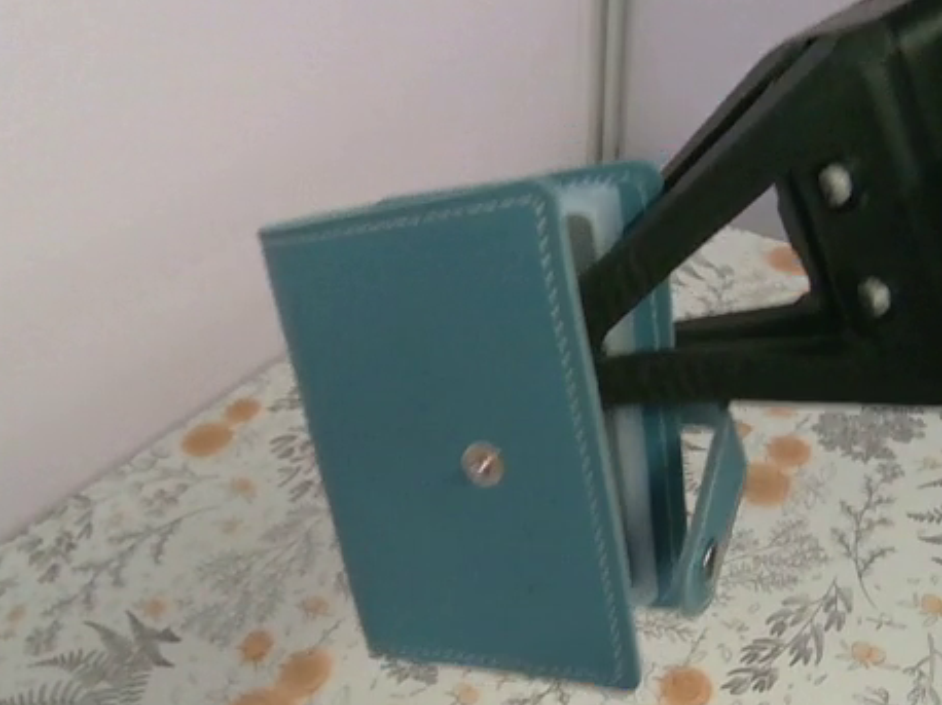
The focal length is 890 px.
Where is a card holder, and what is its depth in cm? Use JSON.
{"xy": [422, 282], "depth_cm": 17.0}
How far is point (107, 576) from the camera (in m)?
0.606
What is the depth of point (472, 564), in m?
0.192
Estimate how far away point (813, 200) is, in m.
0.153
